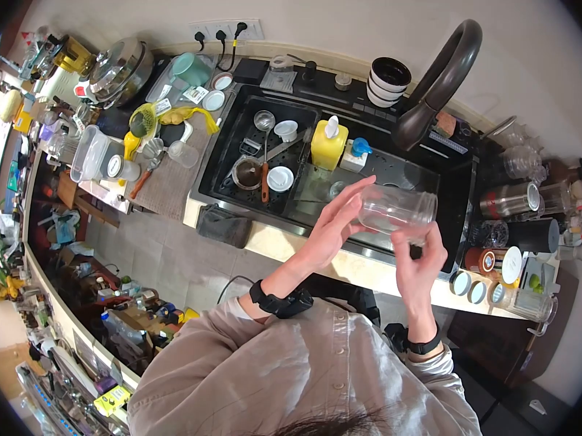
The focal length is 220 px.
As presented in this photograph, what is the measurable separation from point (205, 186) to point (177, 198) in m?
0.087

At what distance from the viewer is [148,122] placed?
471mm

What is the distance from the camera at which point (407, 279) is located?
256 mm

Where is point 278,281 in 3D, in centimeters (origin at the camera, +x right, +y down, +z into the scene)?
(-1.8, 9.2, 31.7)

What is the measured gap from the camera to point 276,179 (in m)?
0.600

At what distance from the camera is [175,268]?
1.289 metres

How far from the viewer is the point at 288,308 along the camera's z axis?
34.9cm

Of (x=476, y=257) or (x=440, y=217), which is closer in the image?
(x=476, y=257)

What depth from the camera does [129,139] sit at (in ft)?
1.639

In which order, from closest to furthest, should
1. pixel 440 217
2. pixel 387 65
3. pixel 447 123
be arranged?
pixel 387 65 → pixel 447 123 → pixel 440 217

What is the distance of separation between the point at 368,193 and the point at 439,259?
5.63 inches

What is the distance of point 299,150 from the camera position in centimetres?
63.7

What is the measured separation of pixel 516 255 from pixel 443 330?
883mm

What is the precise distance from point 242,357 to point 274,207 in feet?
1.467

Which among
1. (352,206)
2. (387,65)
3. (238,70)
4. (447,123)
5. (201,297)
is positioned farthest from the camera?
(201,297)

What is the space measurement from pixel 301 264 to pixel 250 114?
0.519 metres

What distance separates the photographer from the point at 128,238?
1395 millimetres

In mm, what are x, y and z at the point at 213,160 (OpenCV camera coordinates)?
(-213, -158, 574)

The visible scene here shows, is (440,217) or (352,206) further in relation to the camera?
(440,217)

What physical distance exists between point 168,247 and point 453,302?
1.562m

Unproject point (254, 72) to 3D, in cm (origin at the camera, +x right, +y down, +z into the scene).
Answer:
(-10.1, -39.5, 51.1)

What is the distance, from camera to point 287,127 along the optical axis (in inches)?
24.48

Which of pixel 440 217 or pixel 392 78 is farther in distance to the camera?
pixel 440 217
